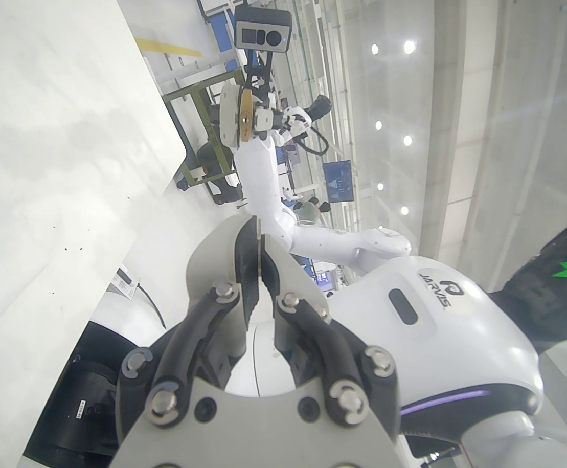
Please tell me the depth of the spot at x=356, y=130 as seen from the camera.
532.9 cm.
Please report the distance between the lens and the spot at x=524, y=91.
277.8 cm.
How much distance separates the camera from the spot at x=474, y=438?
30.1 cm.
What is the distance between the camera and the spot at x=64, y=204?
27.7 cm.
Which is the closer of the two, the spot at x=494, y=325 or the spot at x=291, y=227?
The spot at x=494, y=325.
